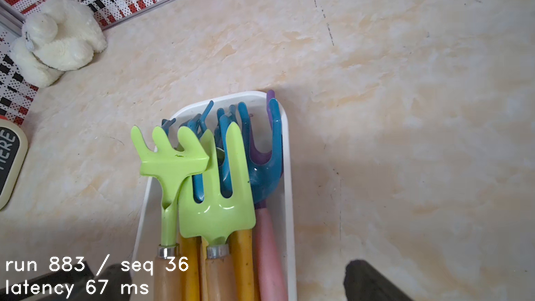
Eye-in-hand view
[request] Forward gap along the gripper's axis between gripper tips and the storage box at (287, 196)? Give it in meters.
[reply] 0.099
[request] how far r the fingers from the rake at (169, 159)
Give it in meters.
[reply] 0.145
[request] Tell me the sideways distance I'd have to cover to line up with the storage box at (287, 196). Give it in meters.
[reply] right 0.043
